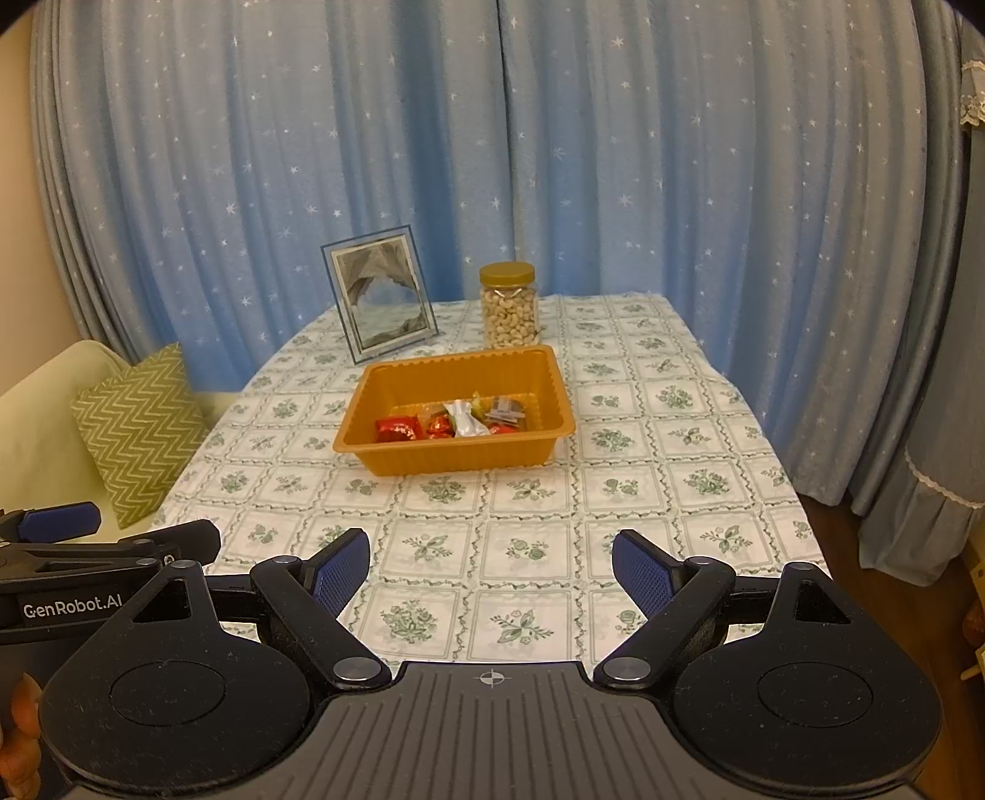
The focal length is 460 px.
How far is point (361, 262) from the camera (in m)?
0.744
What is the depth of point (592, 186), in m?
0.904
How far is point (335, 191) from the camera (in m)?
0.924
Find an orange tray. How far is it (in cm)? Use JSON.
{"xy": [524, 373], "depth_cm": 65.2}
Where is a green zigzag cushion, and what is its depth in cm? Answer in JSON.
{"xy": [141, 426], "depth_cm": 93.7}
